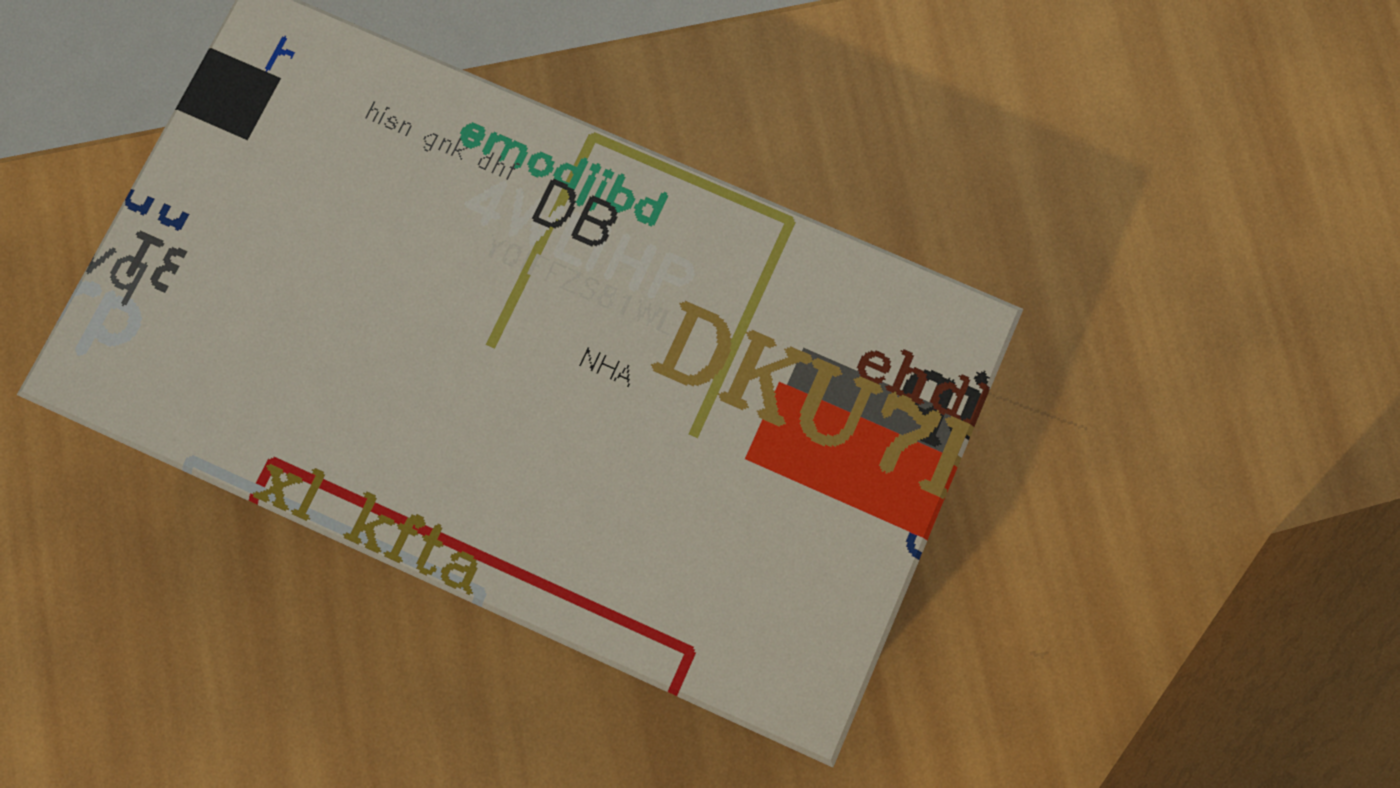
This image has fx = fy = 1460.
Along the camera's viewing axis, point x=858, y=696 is 20.0cm out.
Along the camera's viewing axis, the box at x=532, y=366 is 20.9cm out.
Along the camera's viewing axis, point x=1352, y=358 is 28.3cm out.
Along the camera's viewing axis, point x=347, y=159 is 21.5cm out.
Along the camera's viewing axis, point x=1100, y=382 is 28.1cm out.
